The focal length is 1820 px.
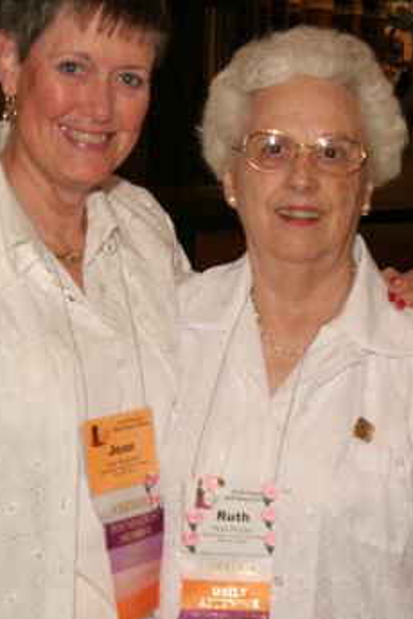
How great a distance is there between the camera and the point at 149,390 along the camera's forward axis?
238 cm

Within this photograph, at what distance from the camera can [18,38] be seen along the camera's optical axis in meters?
2.38

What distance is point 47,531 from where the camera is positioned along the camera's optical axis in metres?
2.21

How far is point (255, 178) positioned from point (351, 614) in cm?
57

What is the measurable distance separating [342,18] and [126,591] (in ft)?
106

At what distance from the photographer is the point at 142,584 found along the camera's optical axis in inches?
91.0

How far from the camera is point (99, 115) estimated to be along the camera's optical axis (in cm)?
235

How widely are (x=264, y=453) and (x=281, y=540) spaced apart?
115 millimetres

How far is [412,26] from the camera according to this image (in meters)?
60.7

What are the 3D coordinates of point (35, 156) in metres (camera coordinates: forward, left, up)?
(2.40, 0.22, 0.20)

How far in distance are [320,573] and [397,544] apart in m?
0.11

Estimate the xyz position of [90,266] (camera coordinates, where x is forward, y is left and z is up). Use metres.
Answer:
(2.45, 0.16, 0.06)

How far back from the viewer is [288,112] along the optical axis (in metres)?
2.34

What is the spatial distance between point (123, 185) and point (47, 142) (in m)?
0.39

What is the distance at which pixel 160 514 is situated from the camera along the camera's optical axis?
235 cm

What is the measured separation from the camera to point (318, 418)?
225cm

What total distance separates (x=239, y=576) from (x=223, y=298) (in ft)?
1.34

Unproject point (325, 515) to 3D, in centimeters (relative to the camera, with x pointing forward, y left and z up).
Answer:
(220, -14, -25)
